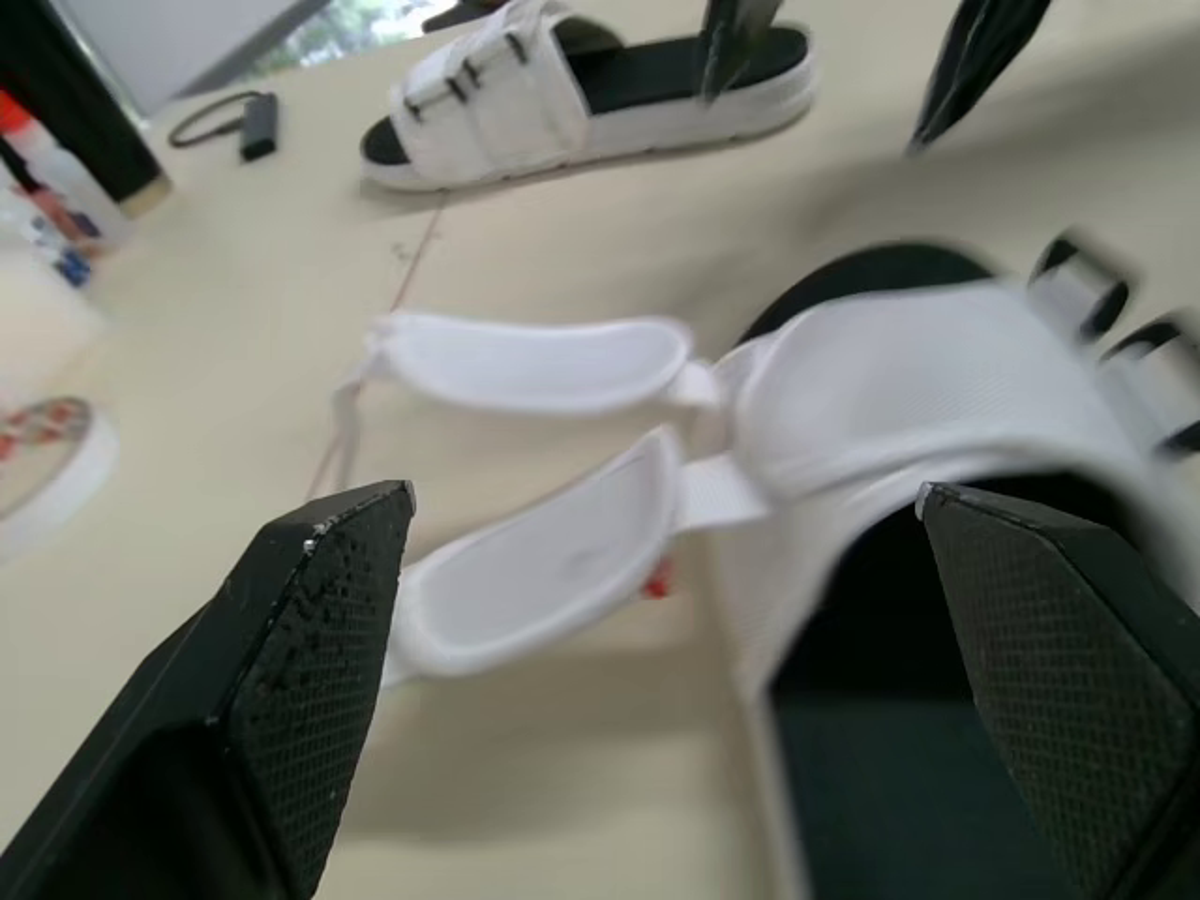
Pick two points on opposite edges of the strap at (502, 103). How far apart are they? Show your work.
Physical size: about 13.1 cm
Edge pixels: (413, 162), (611, 33)
Size in pixels = sqrt((611 - 413)^2 + (162 - 33)^2) = 236 px
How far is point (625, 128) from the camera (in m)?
0.365
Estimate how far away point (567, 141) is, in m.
0.373
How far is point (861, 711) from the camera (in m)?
0.151
